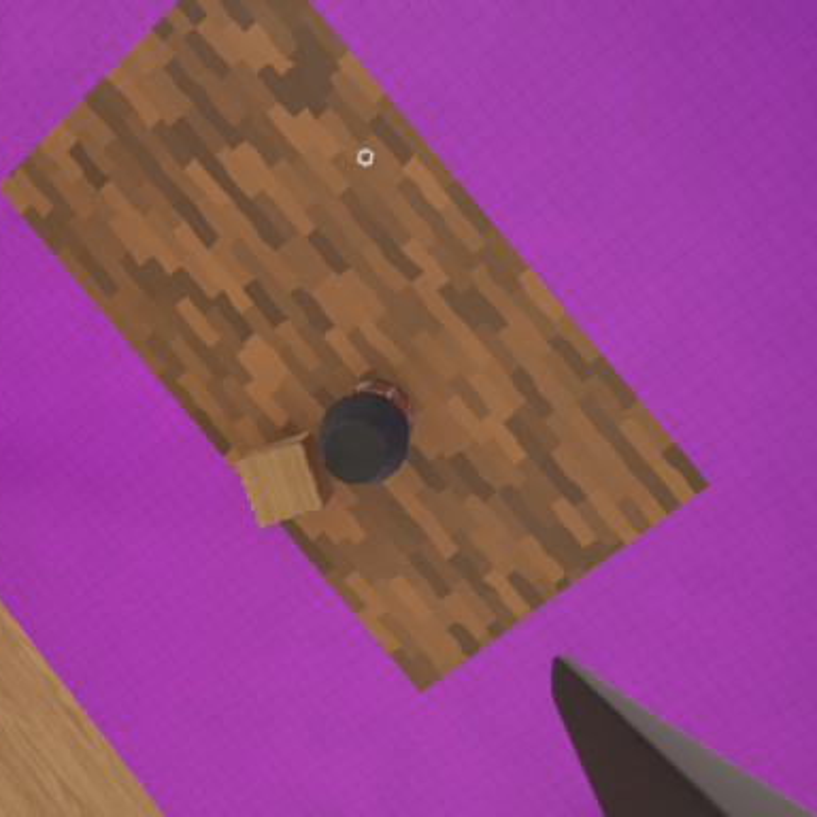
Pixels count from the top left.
By how much, and which way, is the bottle seen at column 362, row 441 off to the side of the gripper? I need it in cm.
Answer:
3.0 cm to the right.
What offset, measured in the gripper's frame, separates the fingertips from the point at column 471, row 701? I need it in cm.
Answer:
11.6 cm to the right, 21.9 cm down and 34.0 cm forward.
What lateral correction lines the TCP up with the point at column 411, row 615? I need it in cm.
Answer:
7.4 cm to the right.
Could you work out how far sideways the hand has to go to line up with the point at column 245, row 556? I need it in cm.
Answer:
4.5 cm to the left.
